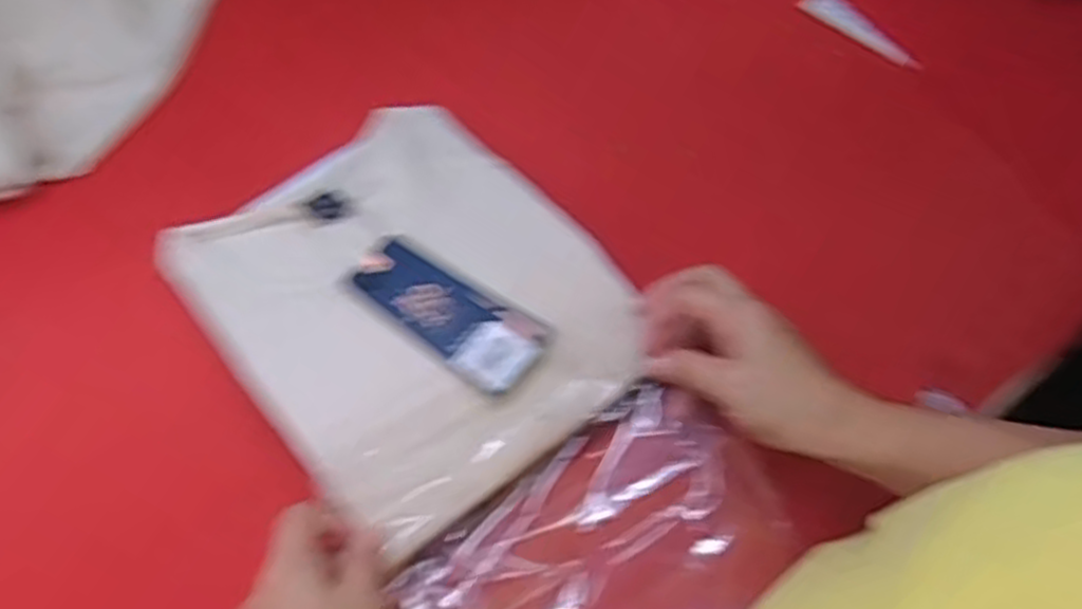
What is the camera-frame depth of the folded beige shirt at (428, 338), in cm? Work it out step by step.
Edges: (159, 232), (407, 560)
Actual size across the view: about 24.5 cm
Size in the image = sqrt((407 - 159)^2 + (560 - 232)^2) = 411 px
Focal length: about 840 px
Depth = focal length * actual size / size in the image = 840 * 24.5 / 411 = 50.1 cm
